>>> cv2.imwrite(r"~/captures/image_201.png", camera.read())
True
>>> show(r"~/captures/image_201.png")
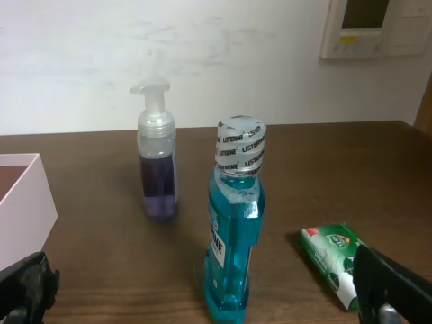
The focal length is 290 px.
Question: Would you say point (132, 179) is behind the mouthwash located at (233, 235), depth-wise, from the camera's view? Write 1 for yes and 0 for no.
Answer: 1

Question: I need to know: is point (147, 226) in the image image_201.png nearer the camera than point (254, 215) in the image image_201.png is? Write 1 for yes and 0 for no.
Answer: 0

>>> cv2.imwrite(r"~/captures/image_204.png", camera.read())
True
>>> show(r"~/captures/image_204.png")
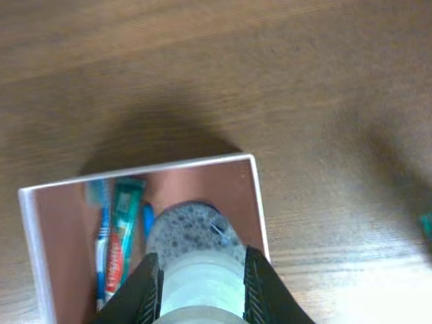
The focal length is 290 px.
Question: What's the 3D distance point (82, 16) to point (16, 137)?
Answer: 6.2 inches

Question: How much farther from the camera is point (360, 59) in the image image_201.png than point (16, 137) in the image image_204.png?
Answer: 12.3 inches

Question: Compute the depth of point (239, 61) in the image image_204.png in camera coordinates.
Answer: 12.1 inches

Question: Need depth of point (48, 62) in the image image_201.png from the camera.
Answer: 20.4 inches

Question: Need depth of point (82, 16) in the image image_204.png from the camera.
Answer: 12.1 inches

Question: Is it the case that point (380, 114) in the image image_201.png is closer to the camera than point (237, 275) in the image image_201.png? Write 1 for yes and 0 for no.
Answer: 0

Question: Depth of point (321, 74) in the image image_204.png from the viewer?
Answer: 12.1 inches

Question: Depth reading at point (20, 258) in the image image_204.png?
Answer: 12.9 inches

